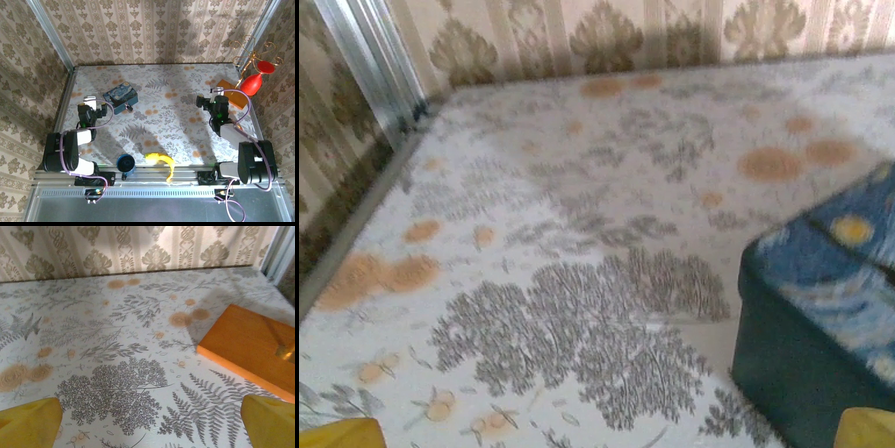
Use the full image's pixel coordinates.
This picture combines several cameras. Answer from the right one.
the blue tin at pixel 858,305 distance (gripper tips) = 87 mm
